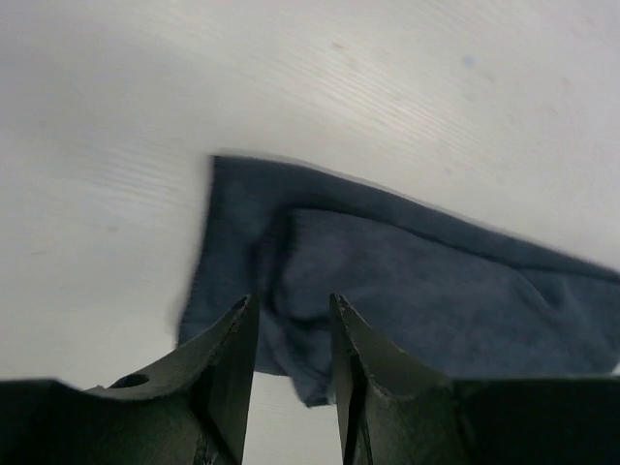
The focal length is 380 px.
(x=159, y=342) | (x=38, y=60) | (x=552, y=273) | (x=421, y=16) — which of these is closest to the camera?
(x=38, y=60)

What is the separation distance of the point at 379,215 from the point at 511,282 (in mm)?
119

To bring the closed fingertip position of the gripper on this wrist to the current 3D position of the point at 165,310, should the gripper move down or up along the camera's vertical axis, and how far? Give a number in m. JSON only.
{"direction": "down", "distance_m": 0.023}

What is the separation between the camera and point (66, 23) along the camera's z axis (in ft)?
0.570

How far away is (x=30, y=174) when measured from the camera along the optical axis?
194 mm

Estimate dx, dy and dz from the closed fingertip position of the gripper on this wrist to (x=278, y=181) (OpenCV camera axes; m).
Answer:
(-0.013, -0.055, 0.068)

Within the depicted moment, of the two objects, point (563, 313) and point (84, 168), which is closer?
point (84, 168)

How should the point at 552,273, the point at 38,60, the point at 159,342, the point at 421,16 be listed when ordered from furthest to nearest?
the point at 552,273 → the point at 159,342 → the point at 421,16 → the point at 38,60

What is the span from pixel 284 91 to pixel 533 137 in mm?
161

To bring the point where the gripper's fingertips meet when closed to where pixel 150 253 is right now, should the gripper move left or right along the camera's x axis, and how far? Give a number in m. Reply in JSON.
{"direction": "left", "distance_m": 0.089}

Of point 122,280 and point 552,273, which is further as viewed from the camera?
point 552,273

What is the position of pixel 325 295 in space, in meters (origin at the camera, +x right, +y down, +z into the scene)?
(0.006, 0.039, 0.247)

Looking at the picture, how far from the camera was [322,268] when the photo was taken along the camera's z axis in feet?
0.789

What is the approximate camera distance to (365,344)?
0.093 m

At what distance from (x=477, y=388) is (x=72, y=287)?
0.805 feet

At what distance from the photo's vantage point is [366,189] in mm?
229

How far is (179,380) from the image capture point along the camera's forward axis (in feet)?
0.232

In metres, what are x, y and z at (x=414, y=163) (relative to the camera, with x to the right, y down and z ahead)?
(0.060, -0.044, 0.231)

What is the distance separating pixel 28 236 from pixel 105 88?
9.3cm

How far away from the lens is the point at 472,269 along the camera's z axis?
10.34 inches

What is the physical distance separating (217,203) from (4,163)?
0.107 m

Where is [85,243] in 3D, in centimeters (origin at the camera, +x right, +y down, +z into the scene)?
(-13.1, 0.5, 21.3)

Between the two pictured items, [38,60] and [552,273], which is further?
[552,273]

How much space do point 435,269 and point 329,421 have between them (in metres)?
0.149

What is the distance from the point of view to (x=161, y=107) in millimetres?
194

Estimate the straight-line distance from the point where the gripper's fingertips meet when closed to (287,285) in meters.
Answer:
0.091

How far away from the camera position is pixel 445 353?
28.7 cm
